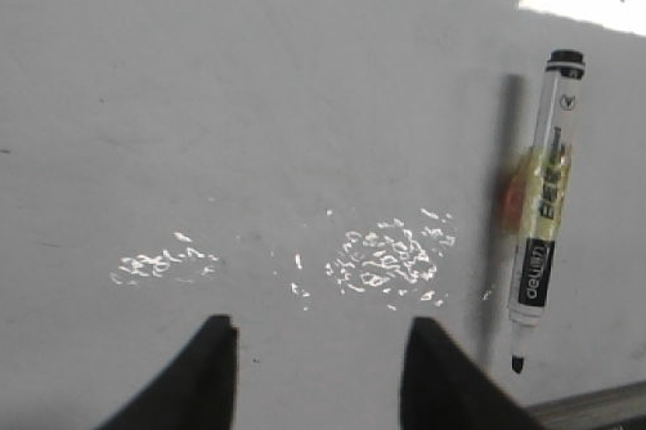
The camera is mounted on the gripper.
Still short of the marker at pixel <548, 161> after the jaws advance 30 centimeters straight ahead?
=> Nope.
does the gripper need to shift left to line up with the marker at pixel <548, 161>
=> Nope.
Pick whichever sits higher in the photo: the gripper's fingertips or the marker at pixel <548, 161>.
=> The marker at pixel <548, 161>.
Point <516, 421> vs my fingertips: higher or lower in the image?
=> Lower.
